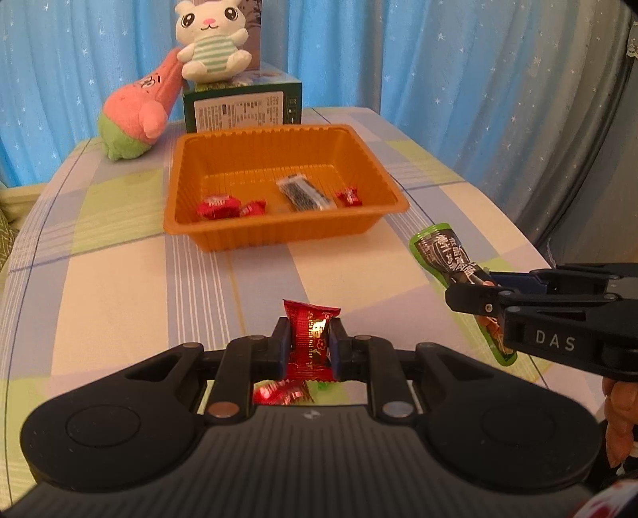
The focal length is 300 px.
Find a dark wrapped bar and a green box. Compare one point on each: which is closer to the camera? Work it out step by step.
Dark wrapped bar: at (304, 193), depth: about 38.9 cm
Green box: at (243, 106), depth: about 44.4 cm
Comparison: 38.9 < 44.4
Answer: dark wrapped bar
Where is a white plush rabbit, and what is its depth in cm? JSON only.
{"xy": [213, 43], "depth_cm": 37.7}
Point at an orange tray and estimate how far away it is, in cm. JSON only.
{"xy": [191, 167], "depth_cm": 38.9}
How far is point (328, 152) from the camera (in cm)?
46.5
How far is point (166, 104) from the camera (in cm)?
47.6
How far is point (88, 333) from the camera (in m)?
0.241
